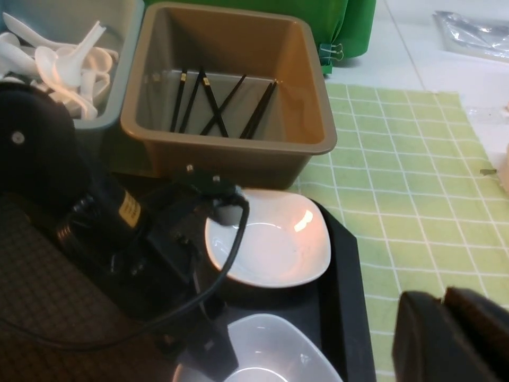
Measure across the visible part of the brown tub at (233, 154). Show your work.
Physical size ≈ 23.2 cm
Edges: (127, 85), (330, 107)
Size in the image = √((330 − 127)² + (107 − 85)²) = 204 px
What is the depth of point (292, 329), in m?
0.419
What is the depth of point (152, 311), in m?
0.316
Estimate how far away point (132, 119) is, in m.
0.496
